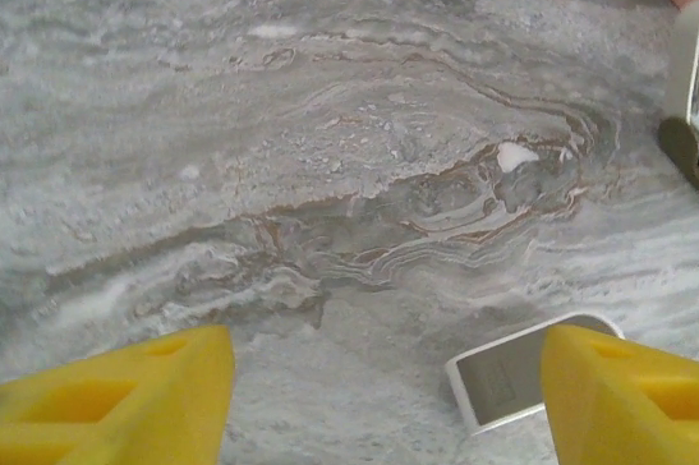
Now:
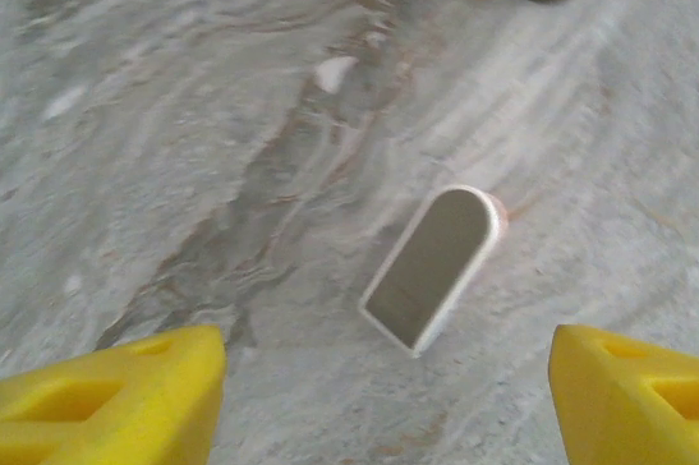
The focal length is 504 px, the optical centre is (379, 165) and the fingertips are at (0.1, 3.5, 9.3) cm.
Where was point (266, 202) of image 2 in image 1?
[397, 218]
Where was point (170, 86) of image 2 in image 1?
[369, 77]
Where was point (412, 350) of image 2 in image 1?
[478, 429]
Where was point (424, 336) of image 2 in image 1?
[495, 425]
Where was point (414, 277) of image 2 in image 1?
[523, 370]
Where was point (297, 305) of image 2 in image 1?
[375, 320]
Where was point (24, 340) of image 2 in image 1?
[119, 187]
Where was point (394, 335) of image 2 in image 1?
[470, 406]
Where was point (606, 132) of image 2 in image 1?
out of view
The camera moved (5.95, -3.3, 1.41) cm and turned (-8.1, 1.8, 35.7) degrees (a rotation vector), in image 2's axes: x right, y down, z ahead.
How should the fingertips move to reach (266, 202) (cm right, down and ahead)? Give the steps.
Match in image 1: (397, 218)
Lens distortion: small
With the camera's turn undone = (397, 218) rotated by (8.1, -1.8, -35.7) degrees = (388, 135)
Parallax in x = 388 - 266 = 122 px
Pixels from centre = 388 - 379 = 9 px
Depth = (focal length * move right - pixels from centre * move ahead) / parallax = (504 * 5.95 - 9 * 1.41) / 122 = (2998.8 - 12.69) / 122 = 2986.11 / 122 = 24.5 cm
Right of the camera = (x - centre x) * depth / focal length = (266 - 379) * 24.5 / 504 = -5.5 cm
Down from the camera = (y - centre y) * depth / focal length = (202 - 165) * 24.5 / 504 = 1.8 cm
From the fingertips = (right, down, depth) - fingertips = (-5.5, 1.8, 24.5) - (0.1, 3.5, 9.3) = (-5.6, -1.7, 15.2) cm
Between the fingers? no
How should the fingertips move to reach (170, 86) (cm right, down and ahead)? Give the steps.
Match in image 1: (369, 77)
Lens distortion: small
With the camera's turn undone = (369, 77) rotated by (8.1, -1.8, -35.7) degrees = (280, 34)
Parallax in x = 280 - 170 = 110 px
Pixels from centre = 280 - 379 = -99 px
Depth = (focal length * move right - pixels from centre * move ahead) / parallax = (504 * 5.95 - (-99) * 1.41) / 110 = (2998.8 - (-139.59)) / 110 = 3138.39 / 110 = 28.5 cm
Right of the camera = (x - centre x) * depth / focal length = (170 - 379) * 28.5 / 504 = -11.8 cm
Down from the camera = (y - centre y) * depth / focal length = (86 - 165) * 28.5 / 504 = -4.5 cm
From the fingertips = (right, down, depth) - fingertips = (-11.8, -4.5, 28.5) - (0.1, 3.5, 9.3) = (-11.9, -8.0, 19.2) cm
Between the fingers? no
